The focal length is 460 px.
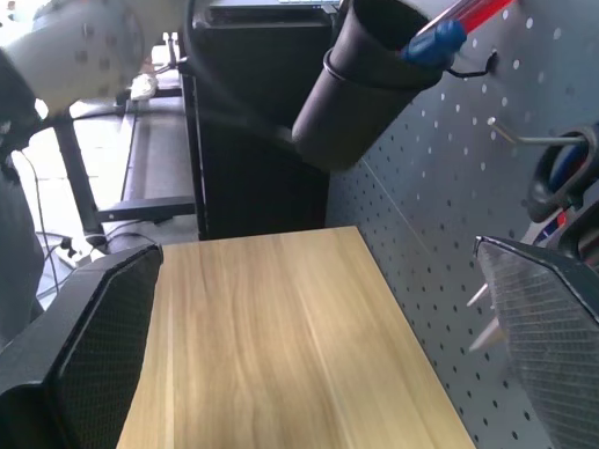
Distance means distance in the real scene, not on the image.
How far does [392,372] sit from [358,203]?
245mm

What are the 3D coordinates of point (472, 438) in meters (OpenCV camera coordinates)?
(0.146, 0.181, 0.395)

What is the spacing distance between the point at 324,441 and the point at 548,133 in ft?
0.904

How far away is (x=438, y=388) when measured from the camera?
16.76 inches

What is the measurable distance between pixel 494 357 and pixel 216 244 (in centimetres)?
35.1

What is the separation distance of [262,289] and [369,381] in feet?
0.510

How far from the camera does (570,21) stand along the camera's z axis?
0.249 m

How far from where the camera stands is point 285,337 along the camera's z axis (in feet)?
1.489

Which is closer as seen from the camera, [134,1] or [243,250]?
[134,1]

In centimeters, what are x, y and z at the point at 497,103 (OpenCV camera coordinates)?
(13.3, -8.1, 31.1)

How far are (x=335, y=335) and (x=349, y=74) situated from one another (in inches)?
10.35

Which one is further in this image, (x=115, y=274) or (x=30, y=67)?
(x=30, y=67)

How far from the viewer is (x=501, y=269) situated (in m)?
0.100

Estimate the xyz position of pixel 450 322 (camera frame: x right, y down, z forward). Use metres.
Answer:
(0.133, 0.087, 0.414)

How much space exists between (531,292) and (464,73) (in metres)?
0.287

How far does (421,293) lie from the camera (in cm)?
45.7

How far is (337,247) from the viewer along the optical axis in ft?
1.919

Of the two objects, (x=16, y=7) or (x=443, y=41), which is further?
(x=443, y=41)

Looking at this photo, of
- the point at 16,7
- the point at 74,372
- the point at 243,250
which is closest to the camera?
the point at 74,372

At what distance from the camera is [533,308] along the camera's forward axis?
0.086 metres

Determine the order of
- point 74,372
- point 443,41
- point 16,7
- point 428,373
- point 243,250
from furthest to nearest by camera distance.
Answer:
point 243,250 > point 428,373 > point 443,41 > point 16,7 > point 74,372

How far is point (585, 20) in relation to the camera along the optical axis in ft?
0.789

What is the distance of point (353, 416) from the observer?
38.9cm
